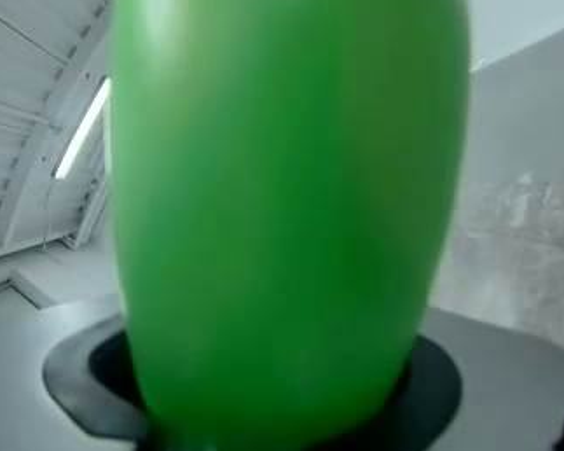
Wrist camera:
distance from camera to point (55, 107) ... 175.7 cm.
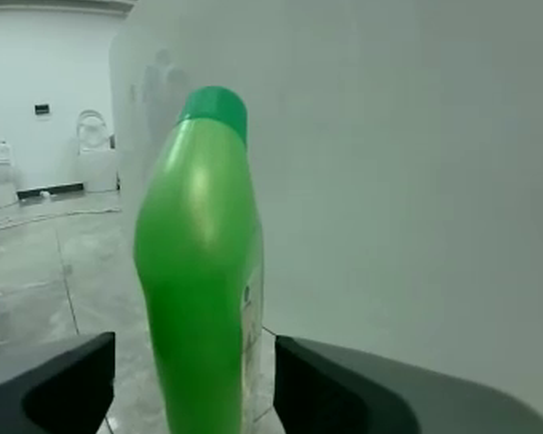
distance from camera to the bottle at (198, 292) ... 8.5 cm.
